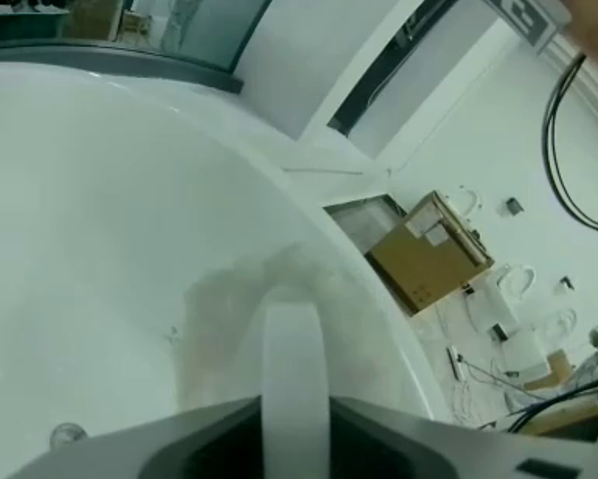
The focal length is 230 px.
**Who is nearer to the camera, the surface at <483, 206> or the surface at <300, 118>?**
The surface at <300, 118>

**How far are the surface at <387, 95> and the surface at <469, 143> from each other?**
~1.52 m

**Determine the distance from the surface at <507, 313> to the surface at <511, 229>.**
~0.97 m

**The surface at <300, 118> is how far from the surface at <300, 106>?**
~0.03 m

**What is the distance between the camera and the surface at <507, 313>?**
~1.56 m

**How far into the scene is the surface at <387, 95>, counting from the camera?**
~1.19 m

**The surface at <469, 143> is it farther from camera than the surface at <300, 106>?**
Yes

